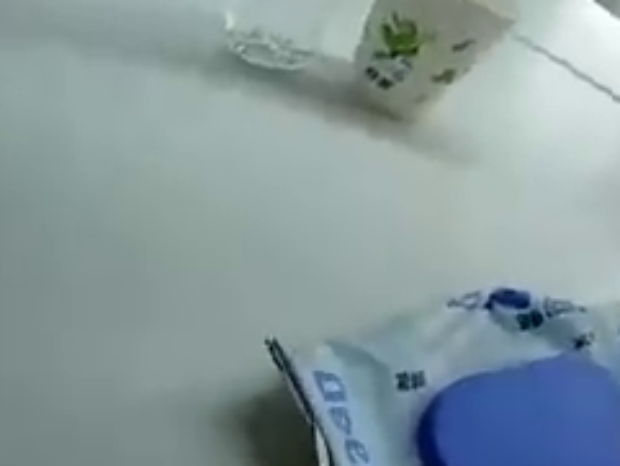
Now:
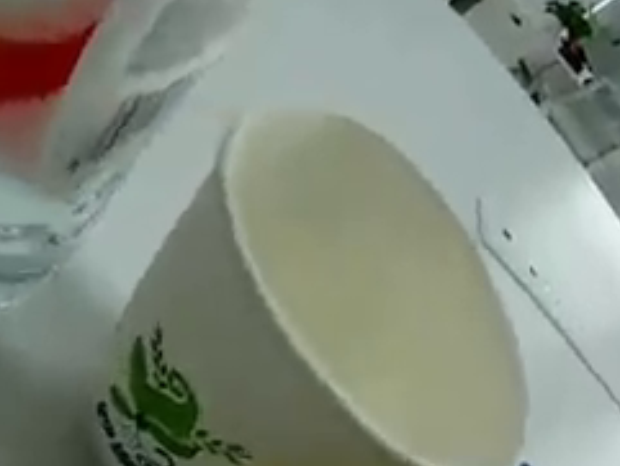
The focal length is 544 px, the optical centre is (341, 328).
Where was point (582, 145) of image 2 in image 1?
out of view
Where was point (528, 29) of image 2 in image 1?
out of view
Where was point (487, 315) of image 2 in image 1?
out of view
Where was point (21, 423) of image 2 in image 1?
[331, 94]
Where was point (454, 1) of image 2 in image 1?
out of view
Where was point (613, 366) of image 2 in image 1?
out of view
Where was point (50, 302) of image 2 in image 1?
[314, 59]
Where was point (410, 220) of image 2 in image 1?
out of view
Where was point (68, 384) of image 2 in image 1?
[339, 82]
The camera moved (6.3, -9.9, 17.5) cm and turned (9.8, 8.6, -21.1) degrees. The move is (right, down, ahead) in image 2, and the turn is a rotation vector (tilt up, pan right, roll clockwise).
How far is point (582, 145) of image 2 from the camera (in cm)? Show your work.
Match in image 1: out of view, so can't triangulate
Depth ≈ 274.1 cm
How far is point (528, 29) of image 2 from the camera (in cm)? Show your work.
Match in image 1: out of view, so can't triangulate
Depth ≈ 252.6 cm
